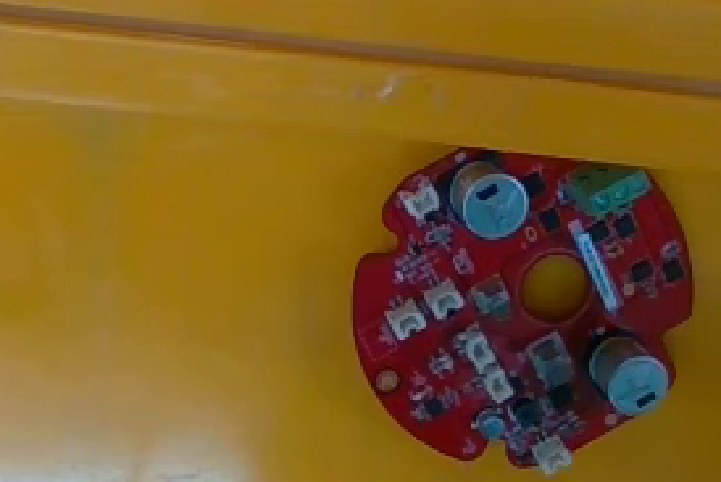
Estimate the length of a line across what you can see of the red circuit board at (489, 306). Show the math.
Actual size ≈ 8.8 cm
Edges: (353, 292), (675, 325)
Size in the image = sqrt((675 - 353)^2 + (325 - 292)^2) = 324 px
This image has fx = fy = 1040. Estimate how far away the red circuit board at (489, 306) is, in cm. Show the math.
Depth = focal length * actual size / size in the image = 1040 * 8.8 / 324 = 28.2 cm
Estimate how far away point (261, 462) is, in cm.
29.1
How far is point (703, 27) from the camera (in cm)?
19.2
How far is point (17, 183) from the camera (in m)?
0.27
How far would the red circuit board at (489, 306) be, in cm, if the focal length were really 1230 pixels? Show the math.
Depth = focal length * actual size / size in the image = 1230 * 8.8 / 324 = 33.4 cm
